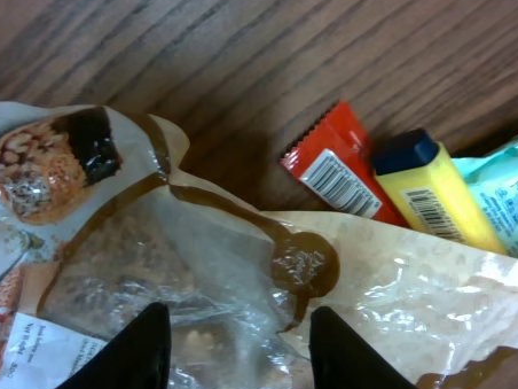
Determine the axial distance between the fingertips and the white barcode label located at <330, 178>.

Approximately 6.5 centimetres.

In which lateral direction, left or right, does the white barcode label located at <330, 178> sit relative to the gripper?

Should be right.

